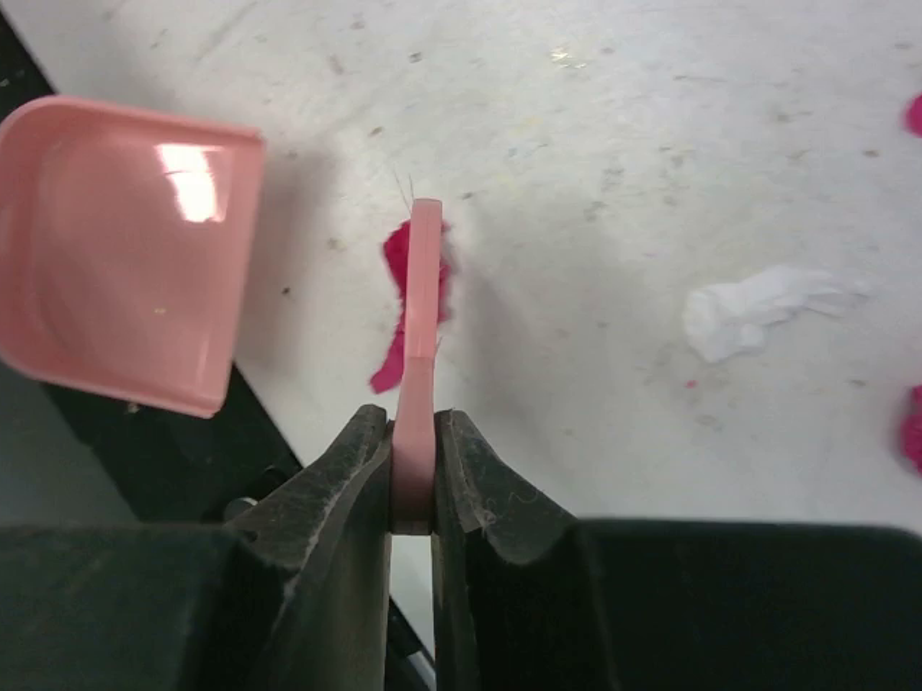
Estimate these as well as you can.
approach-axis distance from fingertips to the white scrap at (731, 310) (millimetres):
124
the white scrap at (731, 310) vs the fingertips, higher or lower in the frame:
higher
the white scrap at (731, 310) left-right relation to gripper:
right
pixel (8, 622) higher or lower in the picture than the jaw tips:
lower
